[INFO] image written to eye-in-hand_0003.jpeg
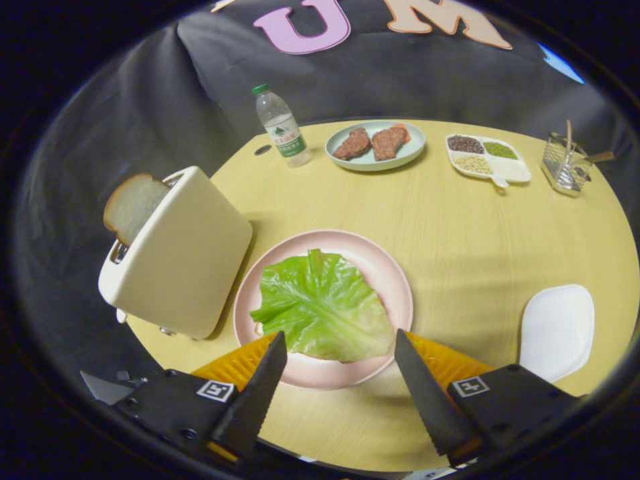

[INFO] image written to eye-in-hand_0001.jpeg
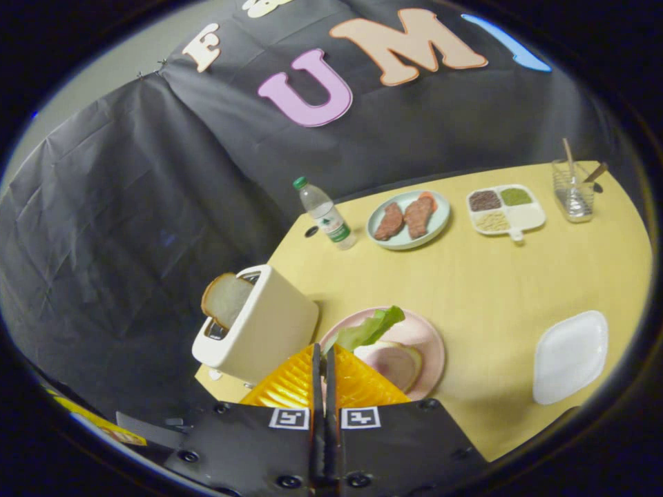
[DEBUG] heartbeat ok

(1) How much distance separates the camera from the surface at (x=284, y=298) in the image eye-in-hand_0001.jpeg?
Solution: 366 mm
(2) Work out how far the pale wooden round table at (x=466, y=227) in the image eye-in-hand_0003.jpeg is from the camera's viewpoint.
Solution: 253 mm
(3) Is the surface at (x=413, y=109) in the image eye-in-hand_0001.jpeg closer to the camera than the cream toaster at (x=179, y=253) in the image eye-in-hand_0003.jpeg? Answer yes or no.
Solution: no
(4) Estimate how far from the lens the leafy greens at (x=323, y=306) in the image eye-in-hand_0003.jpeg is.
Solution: 220 mm
